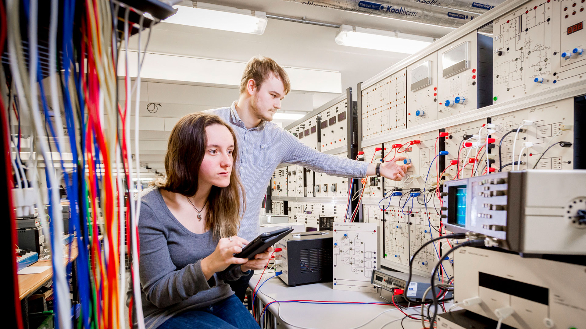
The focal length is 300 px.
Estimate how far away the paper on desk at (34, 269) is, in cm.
261.7
